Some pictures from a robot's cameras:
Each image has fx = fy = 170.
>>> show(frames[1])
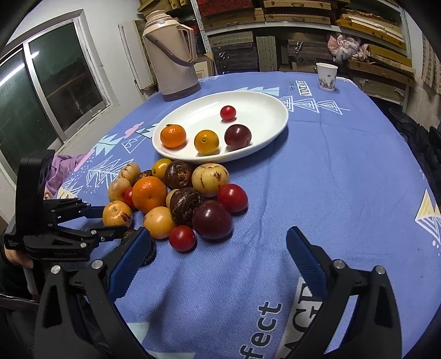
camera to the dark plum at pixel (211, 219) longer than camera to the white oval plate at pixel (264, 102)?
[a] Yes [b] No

[b] No

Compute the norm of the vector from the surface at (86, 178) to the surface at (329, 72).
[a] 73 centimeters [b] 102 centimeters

[a] 73 centimeters

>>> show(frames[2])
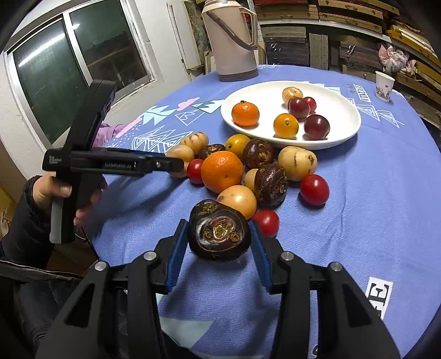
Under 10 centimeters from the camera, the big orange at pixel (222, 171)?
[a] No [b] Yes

[a] No

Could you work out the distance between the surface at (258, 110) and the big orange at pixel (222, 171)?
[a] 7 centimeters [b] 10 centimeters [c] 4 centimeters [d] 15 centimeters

[d] 15 centimeters

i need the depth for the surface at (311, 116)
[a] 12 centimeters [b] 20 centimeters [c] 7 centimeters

[b] 20 centimeters

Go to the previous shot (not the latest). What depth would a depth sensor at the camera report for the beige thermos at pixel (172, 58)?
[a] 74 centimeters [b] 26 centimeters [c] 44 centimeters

[c] 44 centimeters

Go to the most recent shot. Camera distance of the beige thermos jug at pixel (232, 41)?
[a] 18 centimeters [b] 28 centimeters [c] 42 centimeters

[c] 42 centimeters

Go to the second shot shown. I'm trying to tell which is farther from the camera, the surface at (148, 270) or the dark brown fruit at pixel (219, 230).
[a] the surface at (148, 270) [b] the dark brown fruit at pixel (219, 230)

[b] the dark brown fruit at pixel (219, 230)

